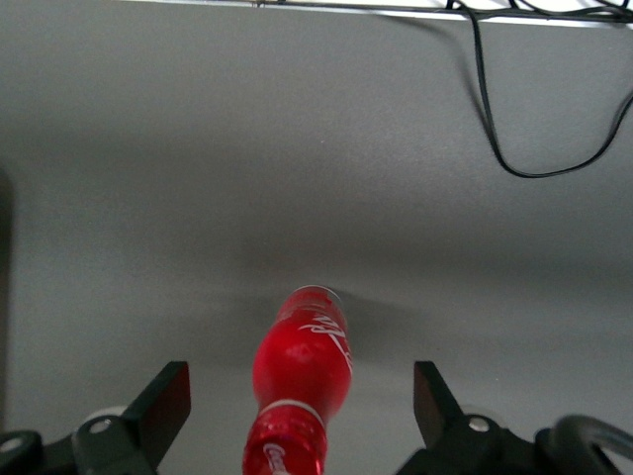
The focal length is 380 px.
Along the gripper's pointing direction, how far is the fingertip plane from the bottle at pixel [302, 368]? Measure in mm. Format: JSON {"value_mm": 8}
